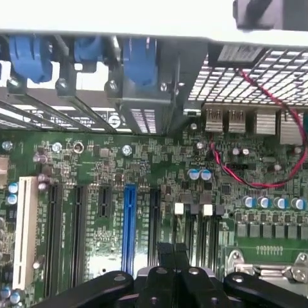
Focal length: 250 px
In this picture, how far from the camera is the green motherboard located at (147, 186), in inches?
8.2
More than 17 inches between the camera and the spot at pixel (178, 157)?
No
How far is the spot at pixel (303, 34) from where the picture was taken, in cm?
6.2
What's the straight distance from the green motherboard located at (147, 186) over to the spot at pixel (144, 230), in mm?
36
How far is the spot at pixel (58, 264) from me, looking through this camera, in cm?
20.5
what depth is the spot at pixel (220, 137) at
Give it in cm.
20.7
